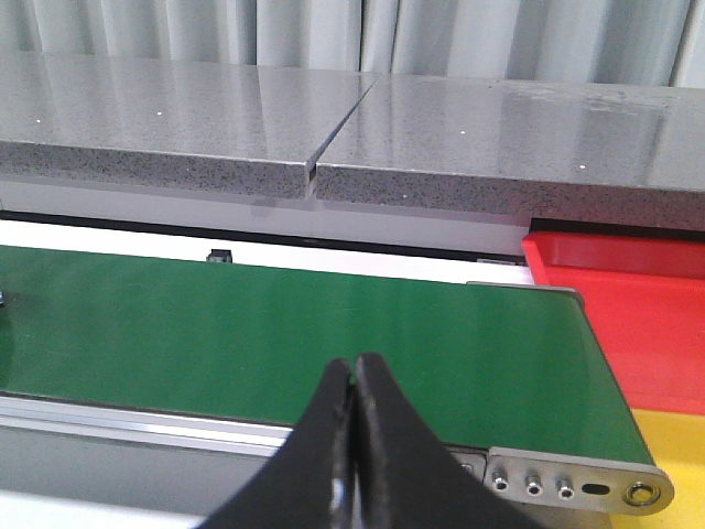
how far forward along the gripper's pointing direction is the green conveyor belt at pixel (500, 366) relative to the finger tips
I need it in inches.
Looks like 6.3 inches.
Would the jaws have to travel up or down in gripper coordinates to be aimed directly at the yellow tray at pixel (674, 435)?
In the gripper's own frame, the vertical direction toward the yellow tray at pixel (674, 435) is down.
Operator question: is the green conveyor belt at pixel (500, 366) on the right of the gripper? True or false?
true
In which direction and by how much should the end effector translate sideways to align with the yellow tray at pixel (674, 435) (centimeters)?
My estimate is 19.1 centimeters to the right.
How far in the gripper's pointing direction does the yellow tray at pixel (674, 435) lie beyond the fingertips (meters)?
I'd say 0.163 meters.
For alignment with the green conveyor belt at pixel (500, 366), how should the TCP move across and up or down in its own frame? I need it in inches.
It's 3.2 inches to the right and 3.7 inches down.
